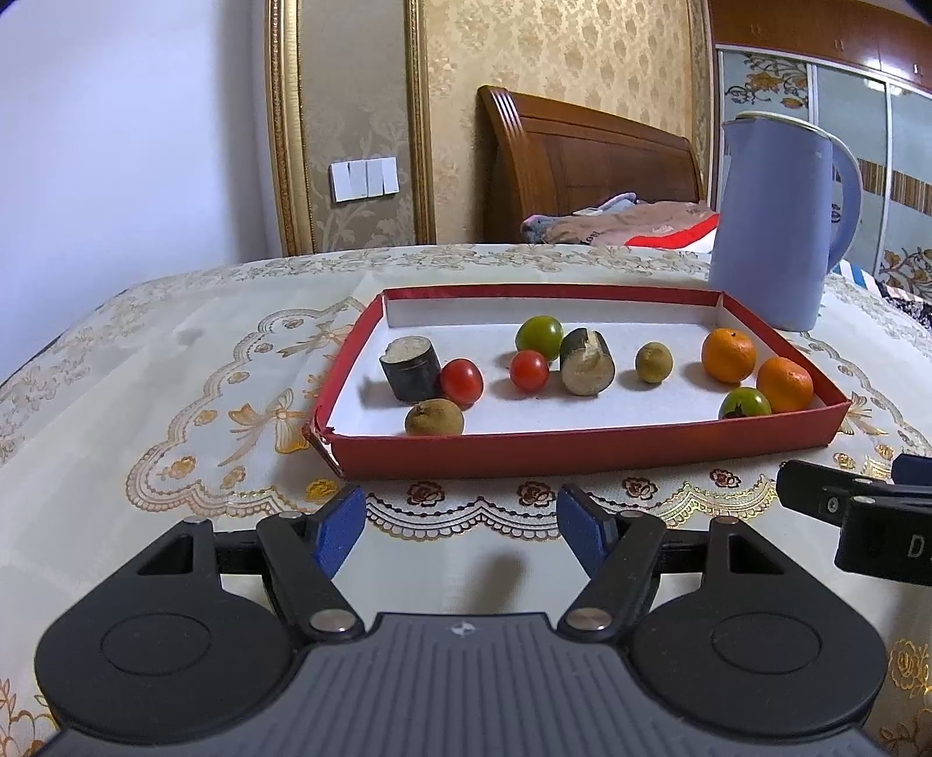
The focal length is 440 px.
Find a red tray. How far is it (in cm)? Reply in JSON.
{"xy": [583, 452], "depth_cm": 20.1}
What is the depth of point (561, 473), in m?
0.213
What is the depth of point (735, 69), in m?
2.289
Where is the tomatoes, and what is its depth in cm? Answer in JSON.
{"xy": [462, 382], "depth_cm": 25.9}
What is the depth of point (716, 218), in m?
1.593
